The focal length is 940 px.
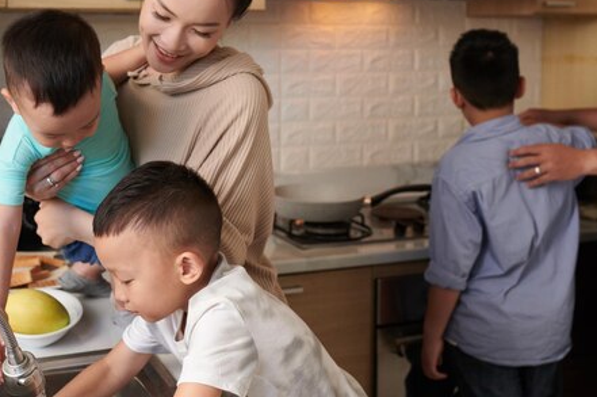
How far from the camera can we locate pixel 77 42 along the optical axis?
4.33 feet

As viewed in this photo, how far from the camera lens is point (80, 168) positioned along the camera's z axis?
5.02 ft

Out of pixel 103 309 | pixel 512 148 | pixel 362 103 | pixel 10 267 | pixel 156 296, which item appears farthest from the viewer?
pixel 362 103

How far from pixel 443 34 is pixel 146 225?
244cm

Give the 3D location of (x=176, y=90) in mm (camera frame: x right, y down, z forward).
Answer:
(-196, -175, 1507)

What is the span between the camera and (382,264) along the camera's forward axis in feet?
8.86

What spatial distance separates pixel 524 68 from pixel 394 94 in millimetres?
598

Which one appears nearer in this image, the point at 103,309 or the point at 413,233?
the point at 103,309

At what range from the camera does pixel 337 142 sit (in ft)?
10.9

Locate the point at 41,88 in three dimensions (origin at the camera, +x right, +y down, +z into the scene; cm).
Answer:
(-36, -15, 129)

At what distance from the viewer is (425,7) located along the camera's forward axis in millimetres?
3412

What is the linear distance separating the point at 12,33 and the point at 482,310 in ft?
5.16

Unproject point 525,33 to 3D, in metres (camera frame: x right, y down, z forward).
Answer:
(0.87, -0.63, 3.63)

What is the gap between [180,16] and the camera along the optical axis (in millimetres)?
1369

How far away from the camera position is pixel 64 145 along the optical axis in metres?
1.44

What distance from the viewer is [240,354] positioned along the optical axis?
1.23m

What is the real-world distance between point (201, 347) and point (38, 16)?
0.53m

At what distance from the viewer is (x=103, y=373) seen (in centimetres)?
143

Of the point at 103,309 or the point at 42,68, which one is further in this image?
the point at 103,309

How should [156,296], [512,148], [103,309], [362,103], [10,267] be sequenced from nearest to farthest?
[156,296] → [10,267] → [103,309] → [512,148] → [362,103]

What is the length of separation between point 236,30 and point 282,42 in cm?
17

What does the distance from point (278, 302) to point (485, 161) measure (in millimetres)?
1186
